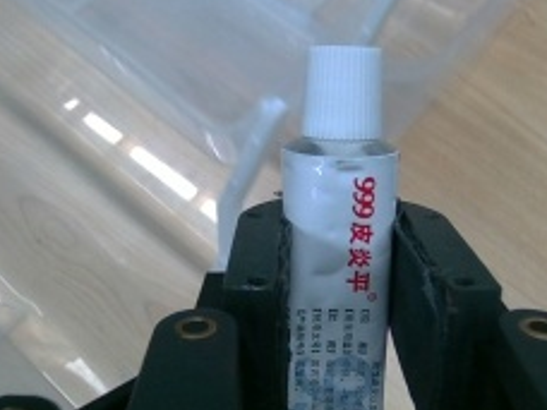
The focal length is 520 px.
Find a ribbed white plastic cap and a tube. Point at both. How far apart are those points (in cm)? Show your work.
Ribbed white plastic cap: at (344, 85), depth ≈ 9.4 cm
Tube: at (339, 284), depth ≈ 9.2 cm
Offset in the image plane ≈ 3.6 cm
Depth offset = 9.4 - 9.2 = 0.2 cm
Distance = √(offset in the image plane² + depth offset²) = √(3.6² + 0.2²) = 3.6 cm
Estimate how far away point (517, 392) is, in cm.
6.4
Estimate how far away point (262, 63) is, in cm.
32.4
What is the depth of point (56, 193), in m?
0.30
